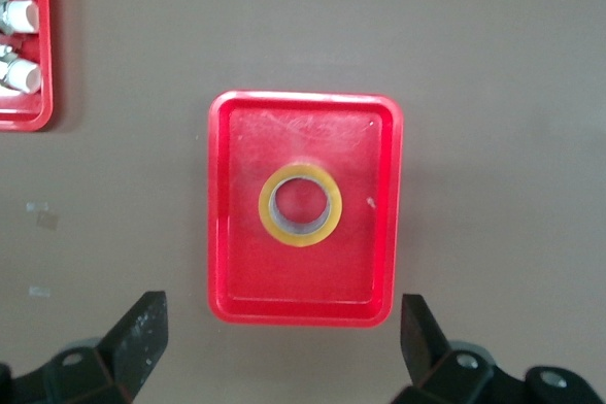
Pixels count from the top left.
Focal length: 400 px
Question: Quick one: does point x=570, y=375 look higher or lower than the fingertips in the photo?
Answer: Lower

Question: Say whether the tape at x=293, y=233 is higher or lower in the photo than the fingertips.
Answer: Higher

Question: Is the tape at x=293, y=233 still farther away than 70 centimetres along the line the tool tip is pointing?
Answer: Nope

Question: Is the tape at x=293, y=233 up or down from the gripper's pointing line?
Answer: Down

